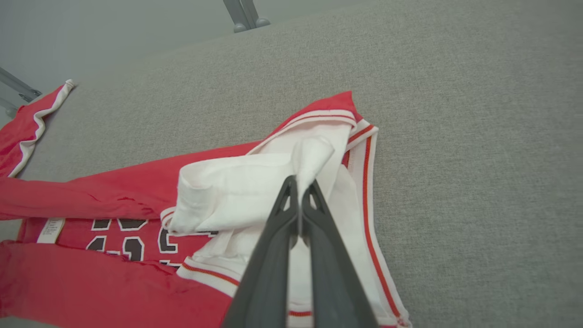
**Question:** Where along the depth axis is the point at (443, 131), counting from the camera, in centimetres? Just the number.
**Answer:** 19

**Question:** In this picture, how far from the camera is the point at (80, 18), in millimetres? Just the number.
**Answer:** 641

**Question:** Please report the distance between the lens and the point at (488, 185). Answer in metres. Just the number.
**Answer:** 0.17

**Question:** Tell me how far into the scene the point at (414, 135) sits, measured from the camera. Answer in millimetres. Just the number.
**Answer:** 197

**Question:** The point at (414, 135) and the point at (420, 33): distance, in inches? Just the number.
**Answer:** 6

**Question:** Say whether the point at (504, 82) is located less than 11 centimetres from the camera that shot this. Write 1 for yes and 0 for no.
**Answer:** 0

